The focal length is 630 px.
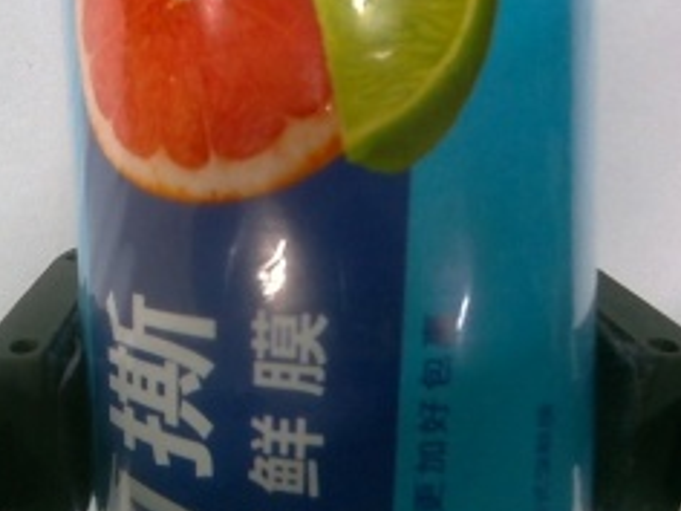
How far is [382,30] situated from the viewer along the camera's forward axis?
48 mm

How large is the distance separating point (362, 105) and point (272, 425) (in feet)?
0.086

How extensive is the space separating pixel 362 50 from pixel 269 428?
0.100 feet

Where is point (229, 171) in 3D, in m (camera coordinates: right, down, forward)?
(-0.009, -0.007, 0.049)

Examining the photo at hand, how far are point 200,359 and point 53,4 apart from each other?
7.5 cm

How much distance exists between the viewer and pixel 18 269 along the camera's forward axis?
99 millimetres

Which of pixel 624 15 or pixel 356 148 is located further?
pixel 624 15

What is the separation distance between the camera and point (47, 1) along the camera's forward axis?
0.095 meters

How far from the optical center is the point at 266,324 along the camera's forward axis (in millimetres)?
49

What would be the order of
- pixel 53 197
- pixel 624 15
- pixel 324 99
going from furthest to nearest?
pixel 624 15 > pixel 53 197 > pixel 324 99

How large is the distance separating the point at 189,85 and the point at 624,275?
103mm

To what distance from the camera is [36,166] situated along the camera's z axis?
0.097 m

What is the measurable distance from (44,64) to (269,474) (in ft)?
0.257

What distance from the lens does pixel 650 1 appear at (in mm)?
121

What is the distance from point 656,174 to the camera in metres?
0.126

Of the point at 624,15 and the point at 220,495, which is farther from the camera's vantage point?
the point at 624,15

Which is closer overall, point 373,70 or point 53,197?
point 373,70

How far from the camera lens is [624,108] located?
0.123m

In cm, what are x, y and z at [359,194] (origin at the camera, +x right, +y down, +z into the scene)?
(0.1, -0.5, 4.8)

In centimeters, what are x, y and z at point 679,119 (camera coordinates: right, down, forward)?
(6.3, -2.5, 12.6)

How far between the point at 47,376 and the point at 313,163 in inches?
1.57

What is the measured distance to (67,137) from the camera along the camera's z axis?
9.8cm

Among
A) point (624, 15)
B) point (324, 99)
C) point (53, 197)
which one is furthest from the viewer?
point (624, 15)
